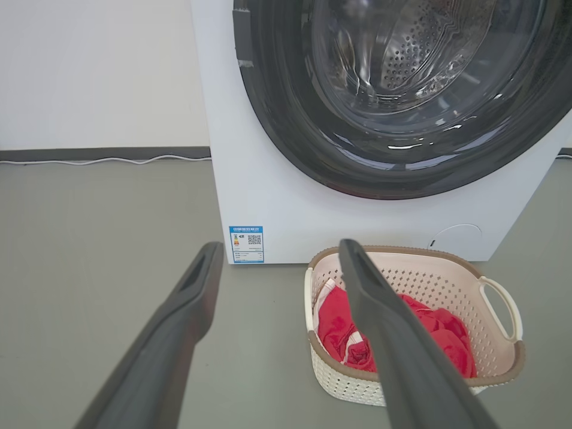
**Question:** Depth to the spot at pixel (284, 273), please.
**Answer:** 25.0 inches

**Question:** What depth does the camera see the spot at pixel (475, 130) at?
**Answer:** 17.5 inches

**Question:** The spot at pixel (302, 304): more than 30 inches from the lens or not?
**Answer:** no

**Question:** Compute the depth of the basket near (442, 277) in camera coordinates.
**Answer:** 20.0 inches

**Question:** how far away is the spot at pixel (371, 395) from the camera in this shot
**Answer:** 15.1 inches

